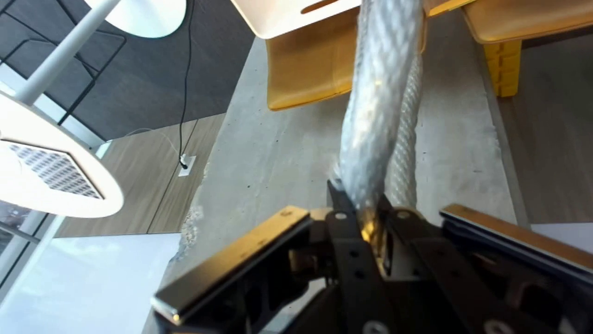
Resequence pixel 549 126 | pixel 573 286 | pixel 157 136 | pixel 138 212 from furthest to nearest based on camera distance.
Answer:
pixel 157 136, pixel 138 212, pixel 549 126, pixel 573 286

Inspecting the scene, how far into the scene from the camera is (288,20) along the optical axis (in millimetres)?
702

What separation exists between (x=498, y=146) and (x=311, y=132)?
0.412 metres

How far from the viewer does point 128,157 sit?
2.519 meters

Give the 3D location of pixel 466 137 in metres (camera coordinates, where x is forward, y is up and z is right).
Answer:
(0.664, 0.059, 0.334)

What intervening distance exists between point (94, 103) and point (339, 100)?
224.4cm

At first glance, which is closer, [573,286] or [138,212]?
[573,286]

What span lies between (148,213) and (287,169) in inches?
59.72

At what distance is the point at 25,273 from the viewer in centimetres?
234.4

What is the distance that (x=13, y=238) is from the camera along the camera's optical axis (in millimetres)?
2531

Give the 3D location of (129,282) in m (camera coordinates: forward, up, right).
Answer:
(1.799, -0.610, -0.881)

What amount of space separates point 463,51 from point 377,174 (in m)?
0.776

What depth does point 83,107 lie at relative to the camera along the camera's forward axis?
2525 mm

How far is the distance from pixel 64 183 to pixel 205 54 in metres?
1.072

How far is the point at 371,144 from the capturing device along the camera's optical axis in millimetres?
138

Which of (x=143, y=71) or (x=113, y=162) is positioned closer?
(x=143, y=71)

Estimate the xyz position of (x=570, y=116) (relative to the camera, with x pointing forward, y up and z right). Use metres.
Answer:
(1.017, 0.153, 0.822)

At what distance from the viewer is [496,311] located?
0.076 m

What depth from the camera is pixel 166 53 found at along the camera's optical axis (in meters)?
1.950

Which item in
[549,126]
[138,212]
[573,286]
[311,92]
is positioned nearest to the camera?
[573,286]

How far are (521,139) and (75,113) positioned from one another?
112.26 inches

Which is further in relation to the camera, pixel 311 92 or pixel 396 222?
pixel 311 92

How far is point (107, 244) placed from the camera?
2077mm
